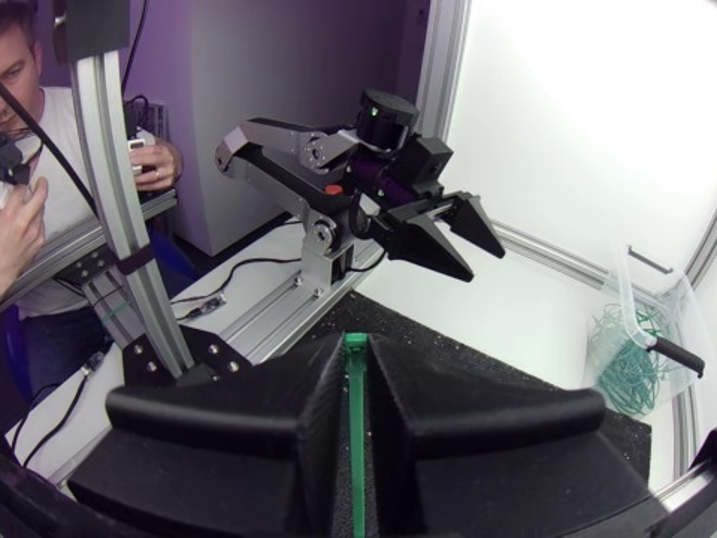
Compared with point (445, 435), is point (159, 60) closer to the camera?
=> no
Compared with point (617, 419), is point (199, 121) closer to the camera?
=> no
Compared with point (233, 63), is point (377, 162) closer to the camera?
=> yes
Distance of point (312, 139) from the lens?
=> 38.8cm
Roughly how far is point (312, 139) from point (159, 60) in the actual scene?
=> 129.1cm
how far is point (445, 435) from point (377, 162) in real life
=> 36.2cm
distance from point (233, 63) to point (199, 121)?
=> 30.1cm
